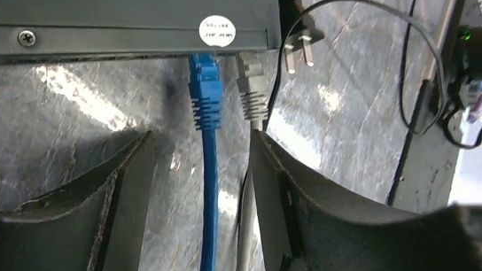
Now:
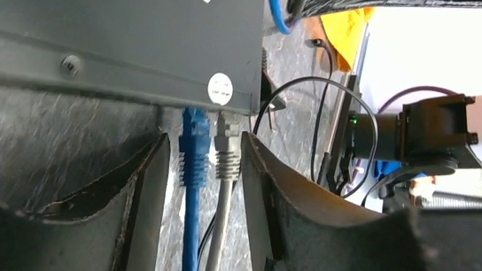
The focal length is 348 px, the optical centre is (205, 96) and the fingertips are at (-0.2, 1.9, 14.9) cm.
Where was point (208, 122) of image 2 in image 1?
[217, 66]
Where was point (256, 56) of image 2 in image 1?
out of view
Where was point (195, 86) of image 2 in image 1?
[181, 33]
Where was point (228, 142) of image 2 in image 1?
[248, 82]
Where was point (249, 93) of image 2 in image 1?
[262, 29]
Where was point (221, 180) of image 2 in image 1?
[250, 120]
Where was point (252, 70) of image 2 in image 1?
[265, 4]
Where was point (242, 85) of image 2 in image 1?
[249, 23]
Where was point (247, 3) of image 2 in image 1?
out of view
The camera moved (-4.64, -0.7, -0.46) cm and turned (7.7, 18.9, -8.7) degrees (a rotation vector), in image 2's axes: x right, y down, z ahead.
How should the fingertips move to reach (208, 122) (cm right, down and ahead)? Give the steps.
In image 1: (217, 66)
Lens distortion: small
Without the rotation = (217, 66) rotated by (-7.7, -18.9, 8.7) degrees = (101, 106)
Parallax in x = 101 − 208 = -107 px
Pixels from centre = 101 − 205 = -104 px
Depth = (focal length × move right − pixels from centre × move ahead) / parallax = (348 × (-4.64) − (-104) × (-0.46)) / (-107) = (-1614.72 − 47.84) / (-107) = -1662.56 / (-107) = 15.5 cm
Right of the camera = (x − centre x) × depth / focal length = (208 − 205) × 15.5 / 348 = 0.1 cm
Down from the camera = (y − centre y) × depth / focal length = (122 − 96) × 15.5 / 348 = 1.2 cm
From the fingertips = (right, down, depth) − fingertips = (0.1, 1.2, 15.5) − (-0.2, 1.9, 14.9) = (0.3, -0.7, 0.6) cm
If I closed now, would that point be between the fingertips? maybe
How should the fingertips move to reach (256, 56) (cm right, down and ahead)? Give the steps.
In image 1: out of view, so can't triangulate
Estimated depth ≈ 17.8 cm
Right of the camera = (x − centre x) × depth / focal length = (256 − 205) × 17.8 / 348 = 2.6 cm
Down from the camera = (y − centre y) × depth / focal length = (56 − 96) × 17.8 / 348 = -2.0 cm
From the fingertips = (right, down, depth) − fingertips = (2.6, -2.0, 17.8) − (-0.2, 1.9, 14.9) = (2.8, -3.9, 2.9) cm
If I closed now, would that point be between the fingertips? no
